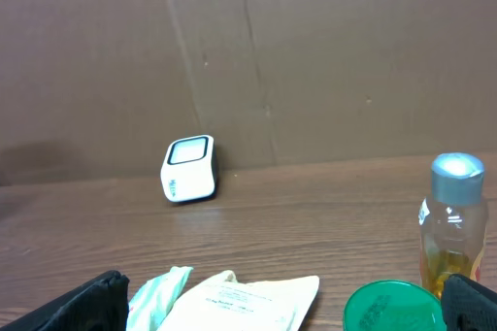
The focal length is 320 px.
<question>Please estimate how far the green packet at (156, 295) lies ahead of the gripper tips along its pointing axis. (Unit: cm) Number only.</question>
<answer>15.7</answer>
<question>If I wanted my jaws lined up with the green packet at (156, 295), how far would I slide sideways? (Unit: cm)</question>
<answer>left 13.3</answer>
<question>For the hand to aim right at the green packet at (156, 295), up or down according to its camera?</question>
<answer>down</answer>
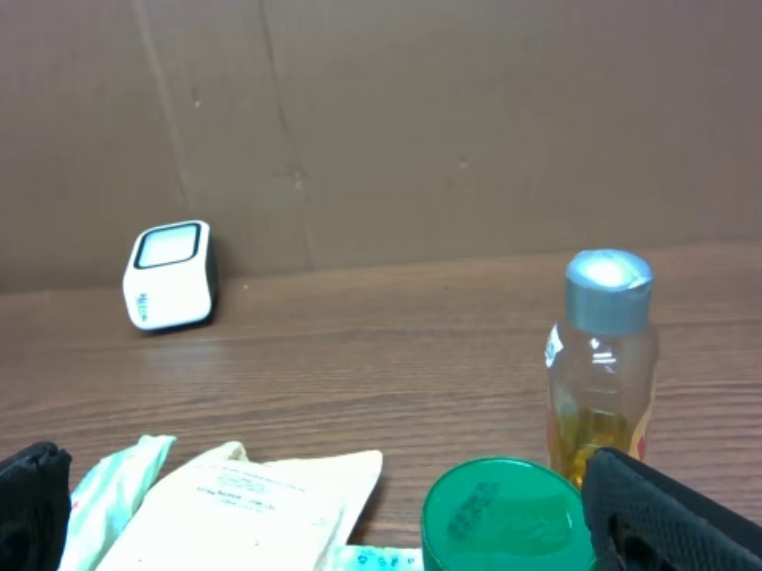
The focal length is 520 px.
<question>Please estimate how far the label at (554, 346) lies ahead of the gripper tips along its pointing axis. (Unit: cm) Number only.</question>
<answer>11.9</answer>
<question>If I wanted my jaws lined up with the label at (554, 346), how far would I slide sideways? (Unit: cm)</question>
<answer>right 9.3</answer>
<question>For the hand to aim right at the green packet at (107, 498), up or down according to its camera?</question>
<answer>down</answer>
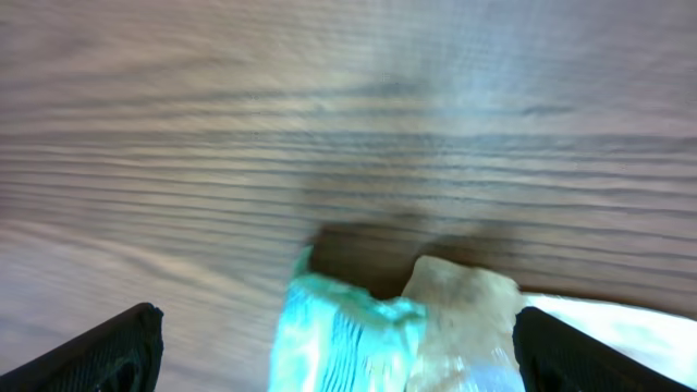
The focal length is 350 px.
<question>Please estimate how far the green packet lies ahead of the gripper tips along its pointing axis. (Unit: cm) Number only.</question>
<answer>4.3</answer>
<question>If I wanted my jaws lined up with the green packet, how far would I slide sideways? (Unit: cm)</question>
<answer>right 0.2</answer>
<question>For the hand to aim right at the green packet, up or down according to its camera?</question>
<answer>down</answer>
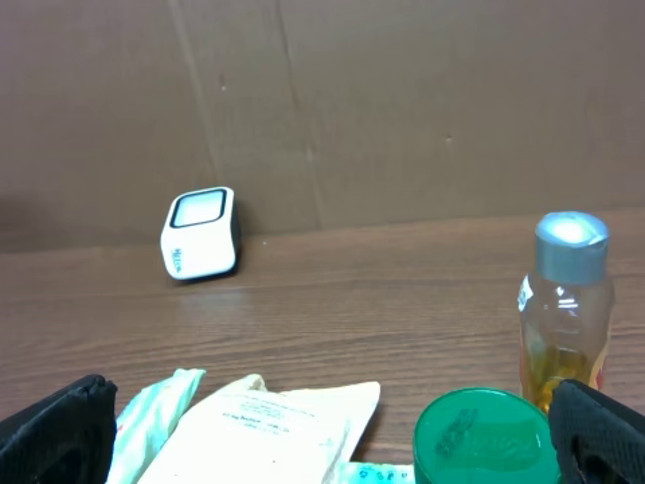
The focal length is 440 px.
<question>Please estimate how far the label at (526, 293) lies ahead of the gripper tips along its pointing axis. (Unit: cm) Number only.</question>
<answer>11.9</answer>
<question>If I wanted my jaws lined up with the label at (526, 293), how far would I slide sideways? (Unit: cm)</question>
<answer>right 9.3</answer>
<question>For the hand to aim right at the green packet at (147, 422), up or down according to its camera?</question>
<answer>down</answer>
